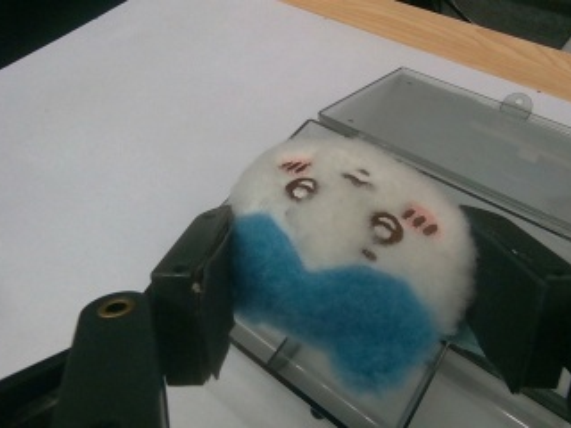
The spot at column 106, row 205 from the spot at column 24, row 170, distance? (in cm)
8.0 centimetres
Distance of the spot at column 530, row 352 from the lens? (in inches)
2.6 inches
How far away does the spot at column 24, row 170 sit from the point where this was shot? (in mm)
288 millimetres
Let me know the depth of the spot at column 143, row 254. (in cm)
23.6 centimetres
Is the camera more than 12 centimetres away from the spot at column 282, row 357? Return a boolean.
True
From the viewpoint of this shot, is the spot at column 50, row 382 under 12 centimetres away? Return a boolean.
True
